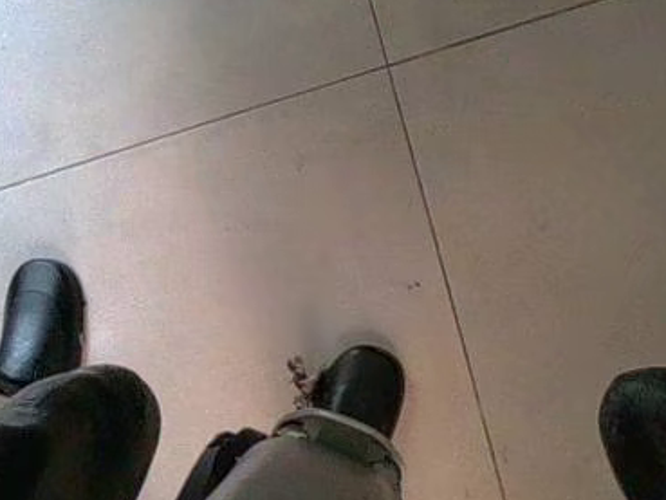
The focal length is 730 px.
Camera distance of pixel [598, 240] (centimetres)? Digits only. 61.0
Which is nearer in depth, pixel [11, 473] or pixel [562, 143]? pixel [11, 473]
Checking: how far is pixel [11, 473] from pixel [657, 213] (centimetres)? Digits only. 61.9
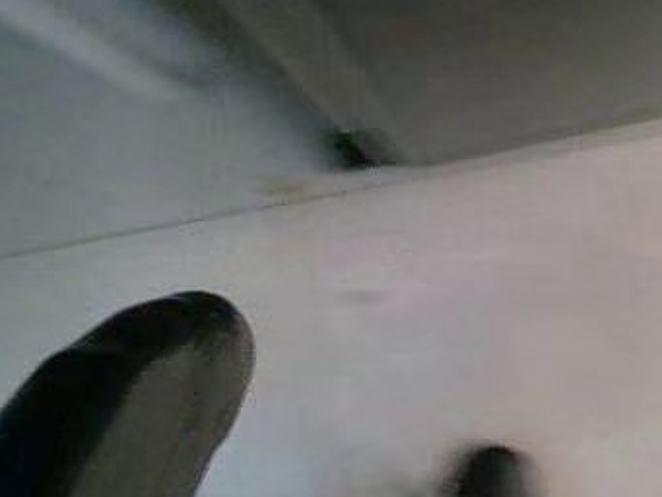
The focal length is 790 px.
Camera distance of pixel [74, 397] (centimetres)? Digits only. 7.5
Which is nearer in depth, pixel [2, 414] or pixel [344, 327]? pixel [2, 414]
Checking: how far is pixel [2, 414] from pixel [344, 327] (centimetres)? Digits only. 59.0
